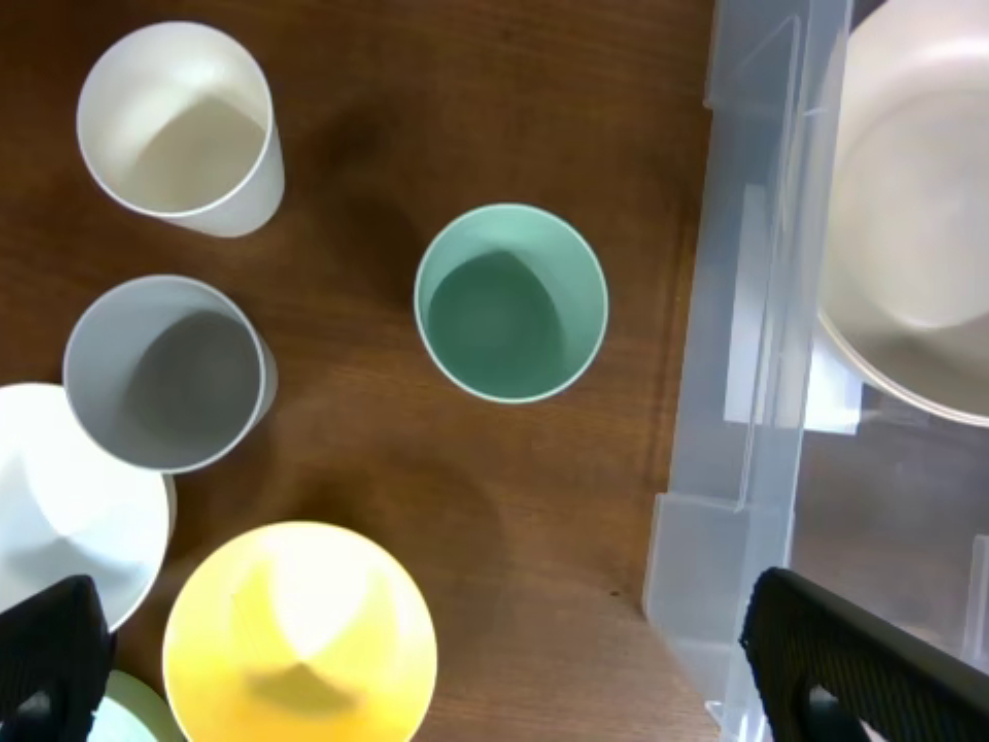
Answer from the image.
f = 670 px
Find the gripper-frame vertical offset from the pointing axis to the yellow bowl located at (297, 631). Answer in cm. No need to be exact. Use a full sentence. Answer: The TCP, moving up or down in the gripper's own frame to center on the yellow bowl located at (297, 631), needs to go 19cm down.
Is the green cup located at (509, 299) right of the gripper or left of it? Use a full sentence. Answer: The green cup located at (509, 299) lies to the gripper's right.
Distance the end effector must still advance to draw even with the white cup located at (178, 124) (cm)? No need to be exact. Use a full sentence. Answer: Measured along the approach axis, the fingertips are short of the white cup located at (178, 124) by 27cm.
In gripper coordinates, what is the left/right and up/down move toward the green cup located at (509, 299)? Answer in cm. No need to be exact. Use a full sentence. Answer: Aligning the claw with the green cup located at (509, 299) in the gripper's frame takes 4cm right and 4cm down.
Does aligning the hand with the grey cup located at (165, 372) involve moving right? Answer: no
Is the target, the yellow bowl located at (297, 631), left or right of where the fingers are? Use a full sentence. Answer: To grasp the yellow bowl located at (297, 631), the jaws have to slide left.
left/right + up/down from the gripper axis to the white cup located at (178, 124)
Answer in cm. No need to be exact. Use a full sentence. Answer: The sideways and vertical offset from the gripper's axis to the white cup located at (178, 124) is 12cm left and 4cm up.
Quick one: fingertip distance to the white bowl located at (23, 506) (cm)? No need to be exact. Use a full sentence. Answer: Measured at the fingertips, my distance to the white bowl located at (23, 506) is 31cm.
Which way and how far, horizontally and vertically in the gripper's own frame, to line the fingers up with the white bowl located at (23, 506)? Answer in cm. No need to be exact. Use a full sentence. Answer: To center the white bowl located at (23, 506) on the tool axis, the gripper moves 21cm left and 13cm down.
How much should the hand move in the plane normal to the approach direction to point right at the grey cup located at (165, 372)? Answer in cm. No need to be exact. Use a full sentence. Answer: The sideways and vertical offset from the gripper's axis to the grey cup located at (165, 372) is 13cm left and 7cm down.
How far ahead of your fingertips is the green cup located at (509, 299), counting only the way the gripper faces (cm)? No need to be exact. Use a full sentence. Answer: Depth-wise, along the approach, the green cup located at (509, 299) lies in front of the fingers by 25cm.
